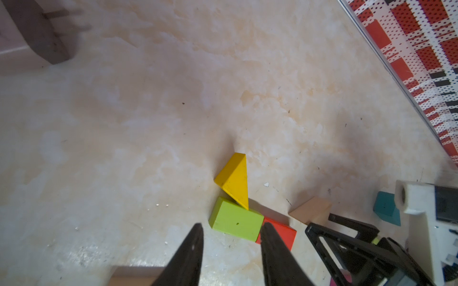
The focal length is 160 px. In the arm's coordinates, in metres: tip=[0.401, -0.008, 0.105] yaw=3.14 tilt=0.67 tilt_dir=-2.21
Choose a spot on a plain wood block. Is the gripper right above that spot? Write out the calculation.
Plain wood block: at (310, 212)
Going straight down, the gripper lands at: (196, 194)
Error right in the image ≈ 0.151 m
Error up in the image ≈ -0.036 m
Image right, in the arm's axes = (cos(yaw), sin(yaw)) = (cos(3.14), sin(3.14)) = (-1.000, 0.002)
Image up, in the arm's axes = (-sin(yaw), cos(yaw)) = (-0.002, -1.000)
Move = error right · image right + error up · image up = 0.151 · (-1.000, 0.002) + (-0.036) · (-0.002, -1.000) = (-0.151, 0.036) m
Target = tip + move = (0.401, -0.008) + (-0.151, 0.036) = (0.250, 0.028) m
Distance to move = √((-0.151)² + 0.036²) = 0.155 m
Lined up (within 0.02 m)? 0.155 ≥ 0.02, so no
